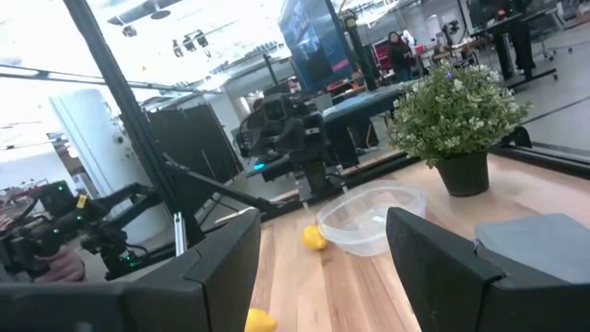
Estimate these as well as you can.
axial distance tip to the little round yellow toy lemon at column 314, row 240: 13.8 in
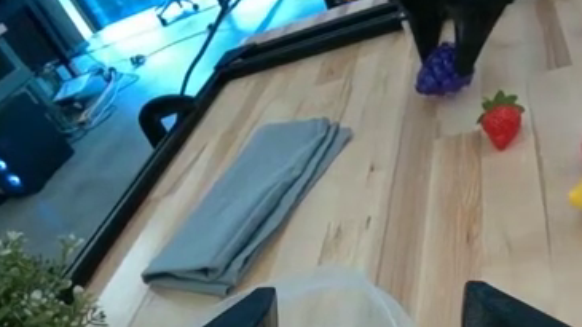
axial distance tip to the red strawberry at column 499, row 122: 13.5 in
